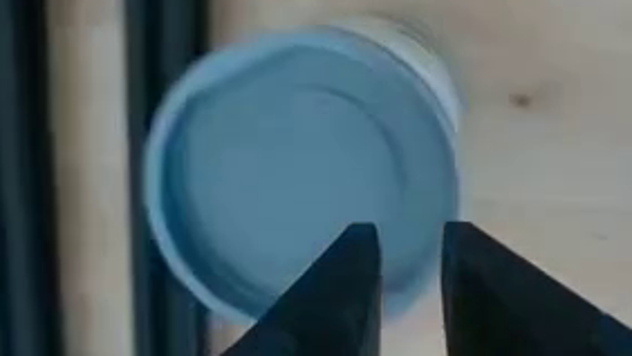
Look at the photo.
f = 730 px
Q1. how far away is point (579, 240) from point (310, 146)
Use m.
A1. 0.115

Q2. Estimate, in the real 3D scene, the distance from point (220, 83) to point (12, 319). Use m.
A2. 0.154

Q3. Measure point (28, 10) to point (180, 325), straight line. Use m.
A3. 0.115

Q4. At what distance from the camera does point (180, 325) appear, in m?
A4. 0.250

Q5. Point (579, 240) is how far from the camera, in m?
A5. 0.225

Q6. Give me the difference in range between point (12, 319) and point (310, 146), the first being farther. Use m.
A6. 0.107

Q7. Please report the distance between the lens and point (323, 245). Use m.
A7. 0.155

Q8. Give me the depth of point (220, 83). Use m.
A8. 0.148

